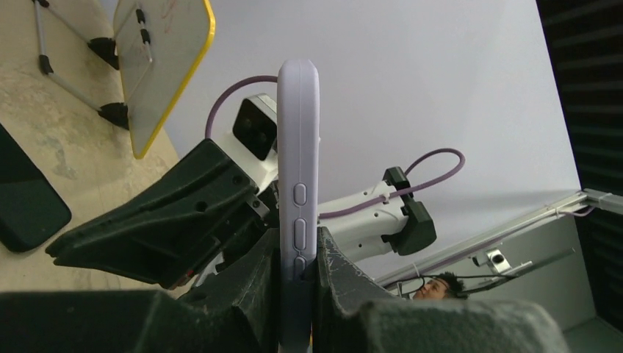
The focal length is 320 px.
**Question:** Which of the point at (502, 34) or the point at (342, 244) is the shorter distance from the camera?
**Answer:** It's the point at (342, 244).

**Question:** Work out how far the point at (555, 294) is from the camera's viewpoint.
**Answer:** Roughly 2940 millimetres.

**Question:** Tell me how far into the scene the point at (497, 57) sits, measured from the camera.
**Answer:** 761 millimetres from the camera.

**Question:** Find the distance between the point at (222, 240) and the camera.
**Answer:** Roughly 249 millimetres from the viewpoint.

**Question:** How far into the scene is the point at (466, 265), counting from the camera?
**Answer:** Roughly 874 millimetres from the viewpoint.

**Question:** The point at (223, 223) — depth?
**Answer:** 247 millimetres from the camera.

